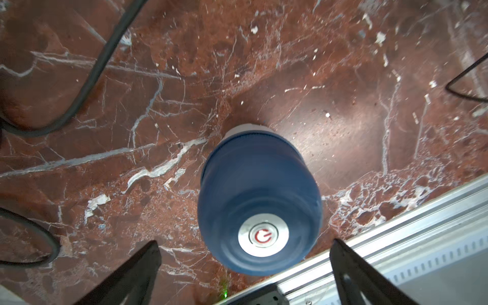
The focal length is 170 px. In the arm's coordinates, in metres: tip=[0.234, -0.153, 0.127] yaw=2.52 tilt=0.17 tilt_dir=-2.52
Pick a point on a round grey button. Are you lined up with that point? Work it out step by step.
Round grey button: pixel (262, 235)
Spot straight below the gripper: (242, 242)
Offset right in the image ≈ 0.012 m
Offset up in the image ≈ 0.004 m
Image right, in the arm's axes = (cos(yaw), sin(yaw)) = (cos(2.52), sin(2.52)) = (-0.813, 0.582)
Image up, in the arm's axes = (-sin(yaw), cos(yaw)) = (-0.582, -0.813)
Move = offset right × image right + offset up × image up = 0.012 × (-0.813, 0.582) + 0.004 × (-0.582, -0.813) = (-0.012, 0.004) m
Goal = tip + move = (0.234, -0.153) + (-0.012, 0.004) = (0.222, -0.149) m
Distance to move = √((-0.012)² + 0.004²) = 0.013 m
Lined up (within 0.02 m)? 0.013 < 0.02, so yes
